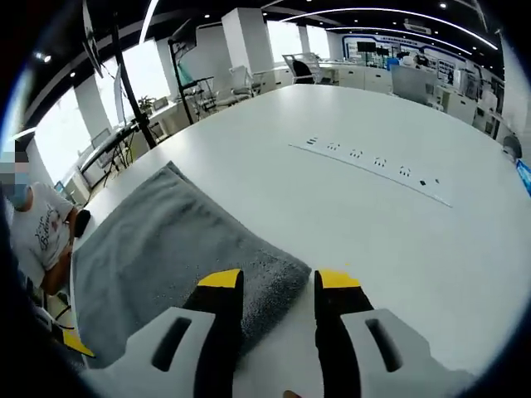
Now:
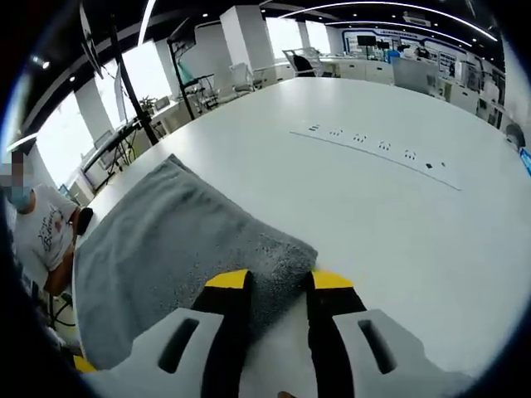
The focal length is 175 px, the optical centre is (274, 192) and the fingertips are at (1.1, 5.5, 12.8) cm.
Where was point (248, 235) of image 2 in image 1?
[246, 249]
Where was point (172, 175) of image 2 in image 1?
[171, 184]
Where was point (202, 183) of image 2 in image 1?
[201, 195]
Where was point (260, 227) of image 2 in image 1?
[258, 243]
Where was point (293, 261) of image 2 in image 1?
[289, 277]
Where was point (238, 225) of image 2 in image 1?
[237, 240]
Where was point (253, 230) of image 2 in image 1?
[251, 246]
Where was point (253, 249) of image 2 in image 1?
[250, 263]
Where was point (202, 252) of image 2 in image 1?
[201, 265]
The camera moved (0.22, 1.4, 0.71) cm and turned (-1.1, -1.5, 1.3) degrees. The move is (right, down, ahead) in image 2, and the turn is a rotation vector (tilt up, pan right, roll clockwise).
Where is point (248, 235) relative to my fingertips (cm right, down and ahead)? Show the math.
In image 1: (246, 249)
Lens distortion: too large to triangulate
Estimated depth: about 14.8 cm
Right of the camera = (x - centre x) * depth / focal length = (248 - 274) * 14.8 / 175 = -2.2 cm
Down from the camera = (y - centre y) * depth / focal length = (235 - 192) * 14.8 / 175 = 3.6 cm
Offset = (right, down, depth) - fingertips = (-2.2, 3.6, 14.8) - (1.1, 5.5, 12.8) = (-3.3, -1.9, 2.0) cm
Would closing now pinch that exact spot? no
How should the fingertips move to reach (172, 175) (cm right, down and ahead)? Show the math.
In image 1: (171, 184)
Lens distortion: too large to triangulate
Estimated depth: about 26.9 cm
Right of the camera: about -17.8 cm
Down from the camera: about -3.1 cm
Offset = (right, down, depth) - fingertips = (-17.8, -3.1, 26.9) - (1.1, 5.5, 12.8) = (-18.9, -8.6, 14.1) cm
Would closing now pinch that exact spot? no
